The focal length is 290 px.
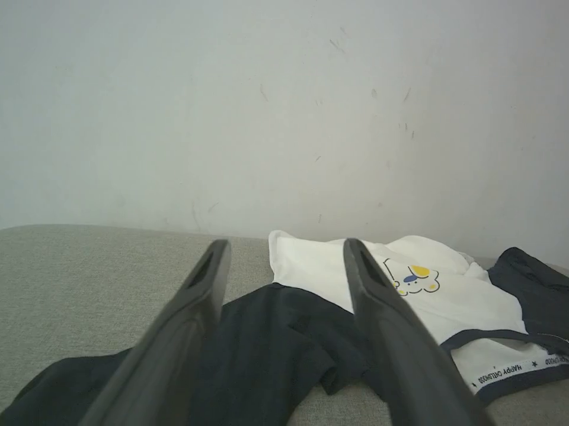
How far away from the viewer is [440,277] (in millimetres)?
358

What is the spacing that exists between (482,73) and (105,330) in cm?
68.5

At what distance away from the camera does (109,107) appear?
503 mm

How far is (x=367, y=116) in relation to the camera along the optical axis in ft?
1.753

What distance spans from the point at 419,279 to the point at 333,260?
0.110 meters

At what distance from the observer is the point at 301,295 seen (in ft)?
1.008

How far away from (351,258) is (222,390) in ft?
0.609

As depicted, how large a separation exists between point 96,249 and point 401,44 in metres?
0.570

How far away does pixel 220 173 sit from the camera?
564mm

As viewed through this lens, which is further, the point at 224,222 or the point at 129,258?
the point at 224,222

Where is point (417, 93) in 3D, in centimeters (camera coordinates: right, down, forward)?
(24.4, -22.0, 52.0)

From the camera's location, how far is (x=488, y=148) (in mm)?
571

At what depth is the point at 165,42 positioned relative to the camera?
46.6 cm

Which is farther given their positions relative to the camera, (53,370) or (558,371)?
(558,371)

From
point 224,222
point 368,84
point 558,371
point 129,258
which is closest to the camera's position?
point 558,371

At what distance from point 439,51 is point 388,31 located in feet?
0.333

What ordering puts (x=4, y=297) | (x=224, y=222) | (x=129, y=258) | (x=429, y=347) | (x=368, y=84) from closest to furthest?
(x=429, y=347)
(x=4, y=297)
(x=129, y=258)
(x=368, y=84)
(x=224, y=222)

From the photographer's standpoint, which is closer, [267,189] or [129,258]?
[129,258]

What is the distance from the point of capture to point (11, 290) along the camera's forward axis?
30.3 centimetres

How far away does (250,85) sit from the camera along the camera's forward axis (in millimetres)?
501

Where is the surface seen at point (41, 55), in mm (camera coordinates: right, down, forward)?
(-393, -254, 462)

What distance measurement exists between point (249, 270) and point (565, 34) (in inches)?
27.69

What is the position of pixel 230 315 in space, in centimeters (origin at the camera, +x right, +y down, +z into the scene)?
(-5.2, 9.9, 28.7)
